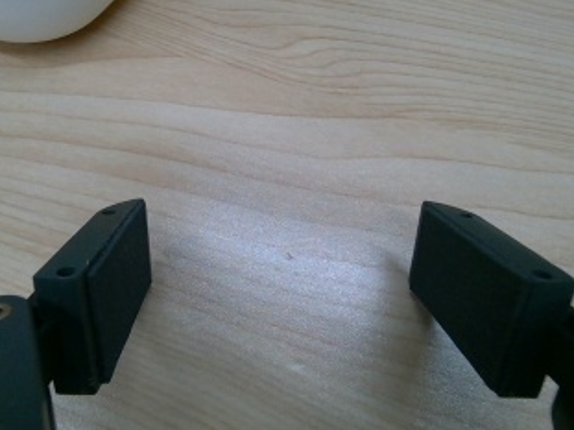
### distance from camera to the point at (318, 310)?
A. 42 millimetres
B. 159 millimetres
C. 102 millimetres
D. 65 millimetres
C. 102 millimetres

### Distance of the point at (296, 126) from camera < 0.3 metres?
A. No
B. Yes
B. Yes

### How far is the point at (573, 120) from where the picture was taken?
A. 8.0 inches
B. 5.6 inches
B. 5.6 inches

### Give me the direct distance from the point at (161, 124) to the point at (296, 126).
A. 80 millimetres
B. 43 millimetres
B. 43 millimetres

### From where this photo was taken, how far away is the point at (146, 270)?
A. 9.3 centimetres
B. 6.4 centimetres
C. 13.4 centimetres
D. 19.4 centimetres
A. 9.3 centimetres

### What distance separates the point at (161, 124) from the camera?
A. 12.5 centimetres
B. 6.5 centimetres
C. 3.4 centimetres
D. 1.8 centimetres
A. 12.5 centimetres

